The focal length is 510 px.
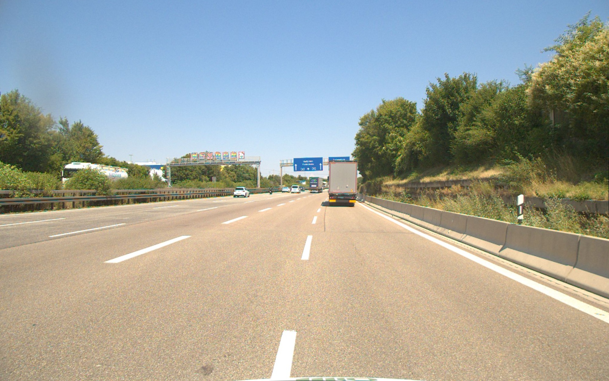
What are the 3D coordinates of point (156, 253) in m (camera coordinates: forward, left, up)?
(12.13, 3.62, -1.49)

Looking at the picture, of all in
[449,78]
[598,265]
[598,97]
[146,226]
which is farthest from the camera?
[449,78]

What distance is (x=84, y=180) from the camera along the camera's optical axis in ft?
120

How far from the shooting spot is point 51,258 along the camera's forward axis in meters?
11.1

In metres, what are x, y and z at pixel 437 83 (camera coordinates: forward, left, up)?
(32.22, -8.07, 6.25)

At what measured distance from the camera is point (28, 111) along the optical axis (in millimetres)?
66993

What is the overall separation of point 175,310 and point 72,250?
7222 millimetres

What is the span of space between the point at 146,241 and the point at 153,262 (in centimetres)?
427

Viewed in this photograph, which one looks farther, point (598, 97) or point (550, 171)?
point (550, 171)

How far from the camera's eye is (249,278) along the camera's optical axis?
354 inches

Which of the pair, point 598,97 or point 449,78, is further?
point 449,78

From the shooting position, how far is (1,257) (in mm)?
11098

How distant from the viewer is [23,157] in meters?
69.1

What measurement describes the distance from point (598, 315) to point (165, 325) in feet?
17.9

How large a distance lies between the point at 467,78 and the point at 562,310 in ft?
83.0

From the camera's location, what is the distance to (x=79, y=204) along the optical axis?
34769 millimetres

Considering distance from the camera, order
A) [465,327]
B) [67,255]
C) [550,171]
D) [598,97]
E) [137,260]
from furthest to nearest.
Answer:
[550,171], [598,97], [67,255], [137,260], [465,327]

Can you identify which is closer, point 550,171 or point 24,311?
point 24,311

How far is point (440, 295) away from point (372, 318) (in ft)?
6.10

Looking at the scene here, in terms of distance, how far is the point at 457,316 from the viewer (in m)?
6.48

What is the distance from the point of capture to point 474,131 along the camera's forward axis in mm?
22860

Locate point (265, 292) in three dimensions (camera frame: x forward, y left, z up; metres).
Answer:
(7.80, 0.68, -1.52)

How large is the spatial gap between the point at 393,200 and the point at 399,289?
31100 mm
